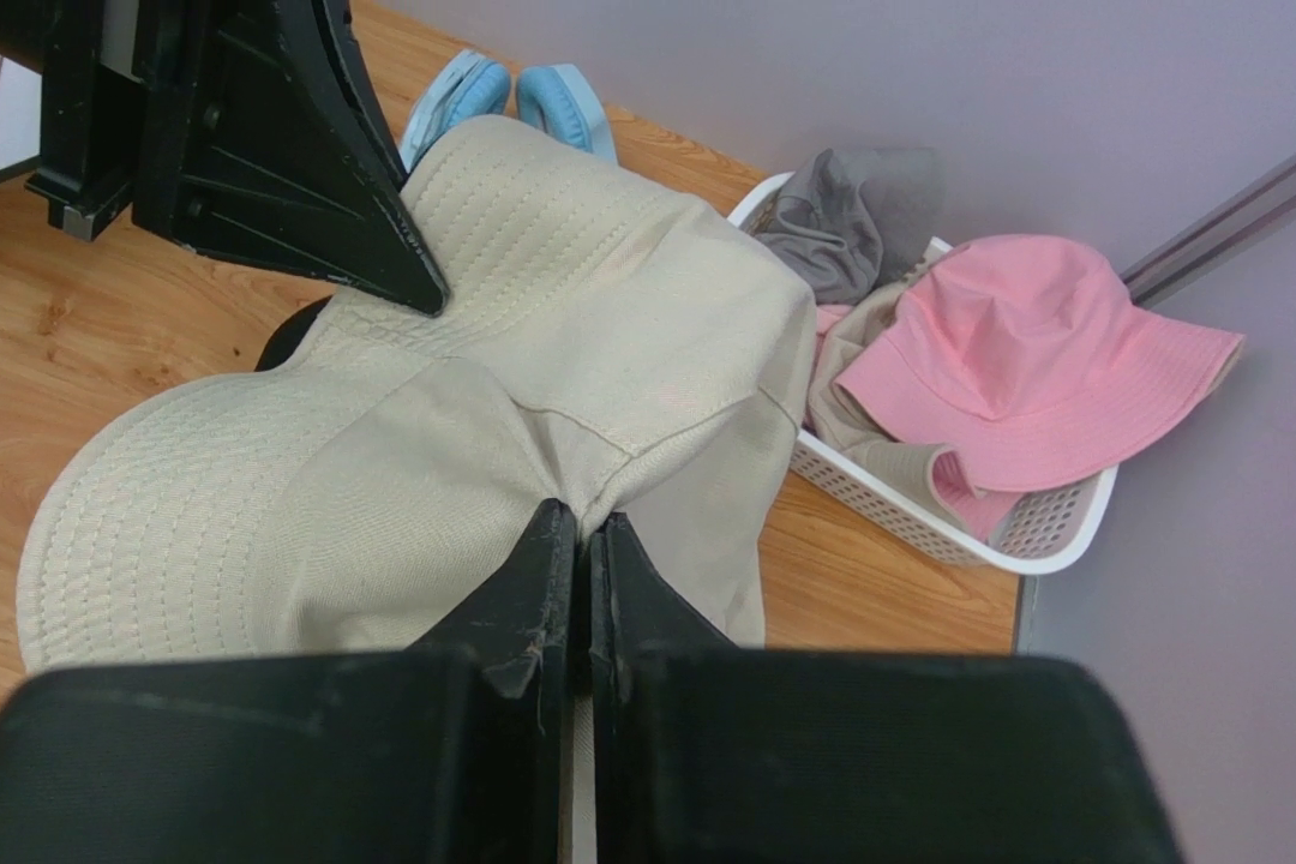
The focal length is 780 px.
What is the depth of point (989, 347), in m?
0.620
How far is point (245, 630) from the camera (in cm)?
16.9
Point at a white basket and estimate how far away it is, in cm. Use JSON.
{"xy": [1041, 541], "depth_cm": 59.4}
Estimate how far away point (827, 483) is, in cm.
61.2
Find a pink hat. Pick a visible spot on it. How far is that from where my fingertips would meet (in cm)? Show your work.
Where the fingertips would meet: pixel (588, 518), depth ≈ 14.9 cm
Pink hat: pixel (1019, 370), depth ≈ 60.4 cm
Ahead = object depth − fingertip depth = 60.4 − 14.9 = 45.5 cm
Right of the fingertips ≈ 33.7 cm
Down from the fingertips ≈ -6.4 cm
Distance = √(ahead² + right² + down²) = √(45.5² + 33.7² + (-6.4)²) = 57.0 cm
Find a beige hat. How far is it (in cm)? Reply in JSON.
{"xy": [289, 508], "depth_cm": 17.2}
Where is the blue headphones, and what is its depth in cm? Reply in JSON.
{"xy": [465, 94], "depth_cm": 60.5}
